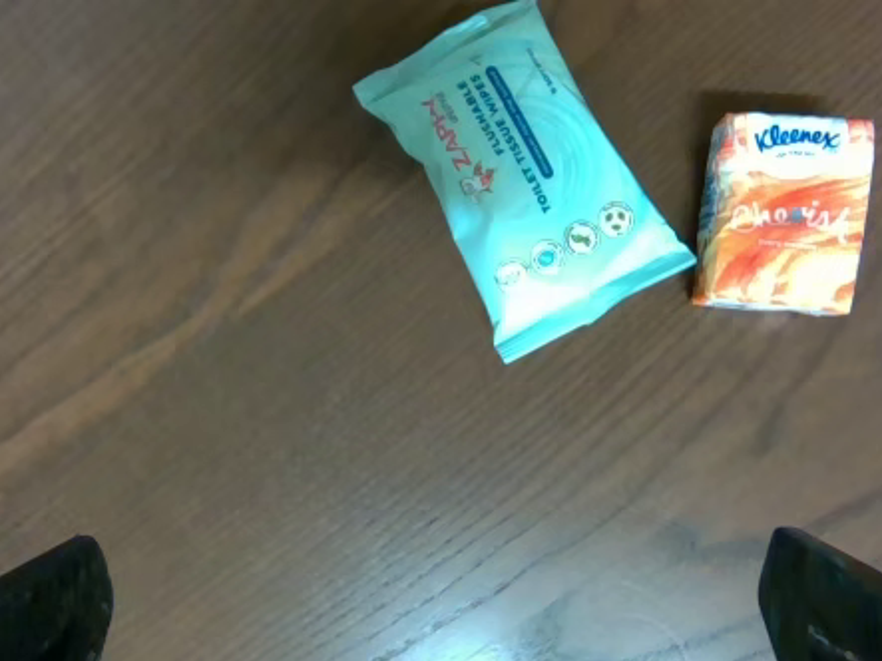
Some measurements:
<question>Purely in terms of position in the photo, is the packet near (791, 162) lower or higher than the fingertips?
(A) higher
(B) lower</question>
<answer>A</answer>
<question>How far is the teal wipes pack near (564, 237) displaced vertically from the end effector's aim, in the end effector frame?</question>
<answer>Up: 0.008 meters</answer>
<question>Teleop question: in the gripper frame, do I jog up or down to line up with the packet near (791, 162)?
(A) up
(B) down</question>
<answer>A</answer>
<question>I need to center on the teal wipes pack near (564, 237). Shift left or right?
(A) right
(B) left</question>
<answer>A</answer>
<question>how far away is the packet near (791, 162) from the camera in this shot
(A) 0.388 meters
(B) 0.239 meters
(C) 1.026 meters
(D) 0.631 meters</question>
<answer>B</answer>
